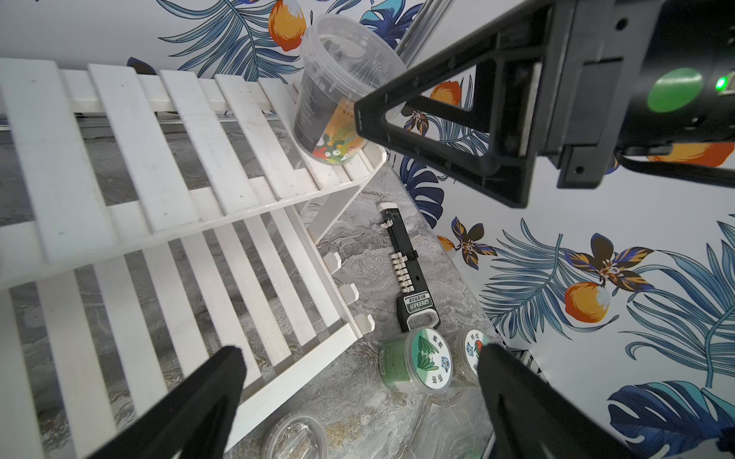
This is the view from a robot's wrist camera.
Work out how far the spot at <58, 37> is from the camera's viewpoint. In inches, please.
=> around 12 in
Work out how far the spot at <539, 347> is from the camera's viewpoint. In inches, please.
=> around 24 in
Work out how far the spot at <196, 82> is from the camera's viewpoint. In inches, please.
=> around 7 in
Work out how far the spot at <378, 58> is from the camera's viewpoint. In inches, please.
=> around 7 in
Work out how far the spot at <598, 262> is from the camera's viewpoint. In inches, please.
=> around 20 in
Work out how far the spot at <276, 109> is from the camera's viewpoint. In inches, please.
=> around 8 in
